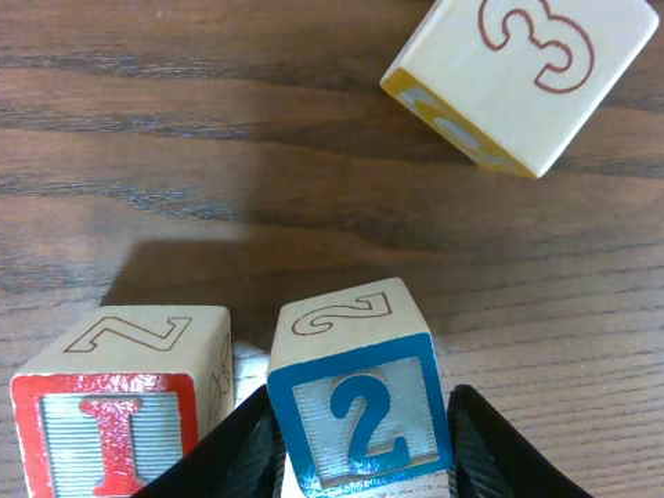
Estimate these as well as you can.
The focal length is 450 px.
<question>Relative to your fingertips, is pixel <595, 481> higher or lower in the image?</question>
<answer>Lower</answer>
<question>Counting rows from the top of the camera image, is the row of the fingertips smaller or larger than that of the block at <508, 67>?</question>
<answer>Larger</answer>
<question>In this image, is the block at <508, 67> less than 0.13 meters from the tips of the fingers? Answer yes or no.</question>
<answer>Yes</answer>
